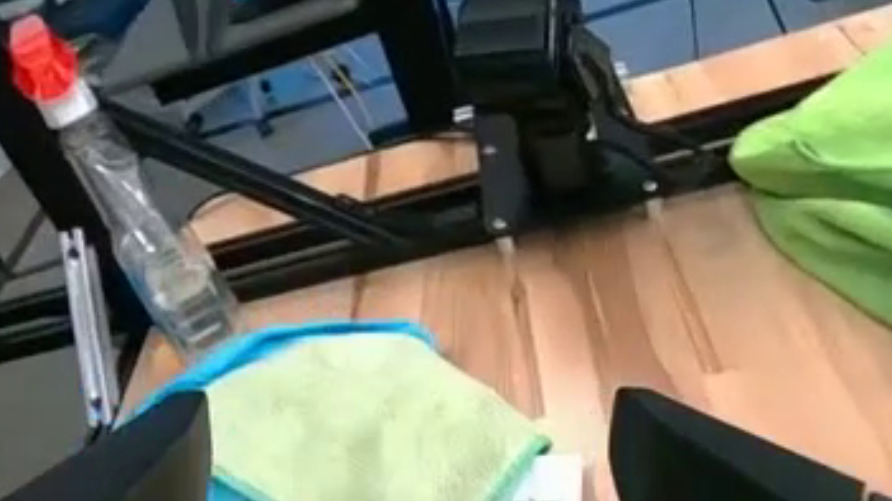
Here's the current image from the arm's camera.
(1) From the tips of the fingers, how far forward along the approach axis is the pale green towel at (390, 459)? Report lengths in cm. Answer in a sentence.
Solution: Counting only the direction the gripper points, the pale green towel at (390, 459) is ahead of the jaw tips by 26.5 cm.
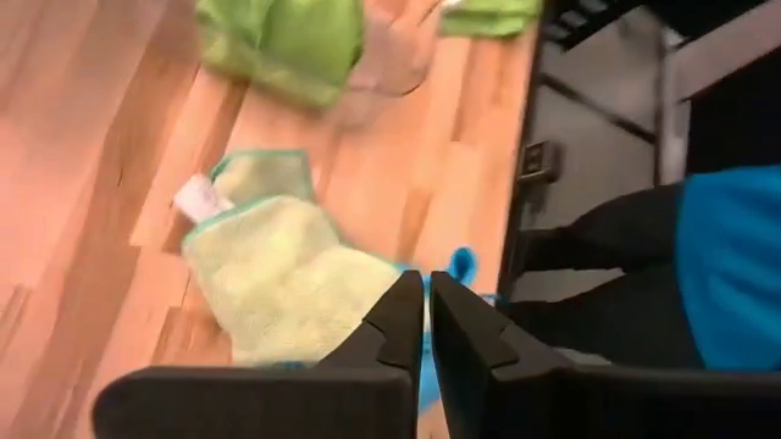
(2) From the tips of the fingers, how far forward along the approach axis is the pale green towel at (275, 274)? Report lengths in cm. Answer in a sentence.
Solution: Counting only the direction the gripper points, the pale green towel at (275, 274) is ahead of the jaw tips by 17.6 cm.
